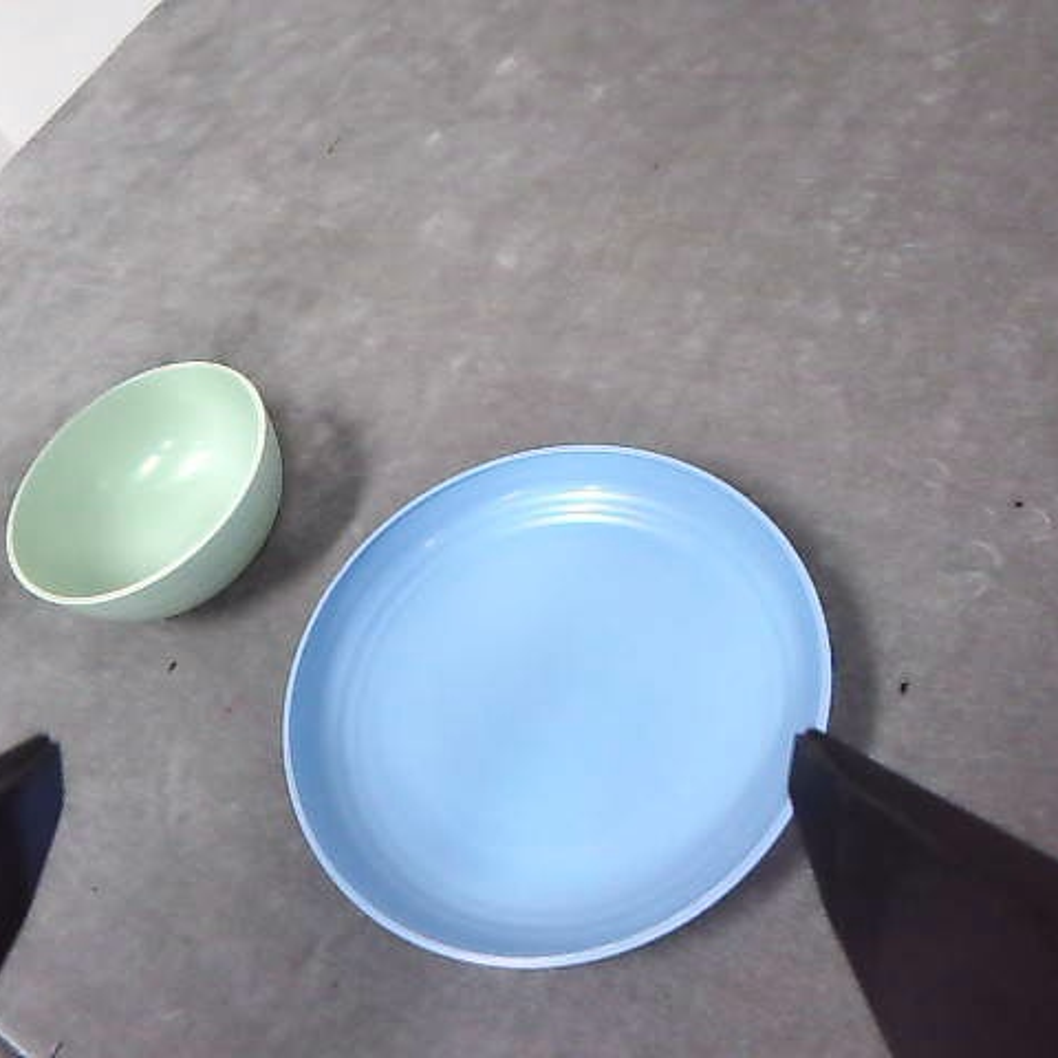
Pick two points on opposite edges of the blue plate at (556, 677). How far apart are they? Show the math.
True size ≈ 19.6 cm
Edge pixels: (458, 958), (649, 455)
Size in pixels = √((649 − 458)² + (958 − 455)²) = 538 px
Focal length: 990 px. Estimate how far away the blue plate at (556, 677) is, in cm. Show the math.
Distance = focal length × true size ÷ size in pixels = 990 × 19.6 ÷ 538 = 36.1 cm
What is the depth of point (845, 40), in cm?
52.3
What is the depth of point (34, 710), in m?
0.471
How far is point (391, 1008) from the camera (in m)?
0.334
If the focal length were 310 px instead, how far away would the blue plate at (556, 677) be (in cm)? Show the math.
Distance = focal length × true size ÷ size in pixels = 310 × 19.6 ÷ 538 = 11.3 cm
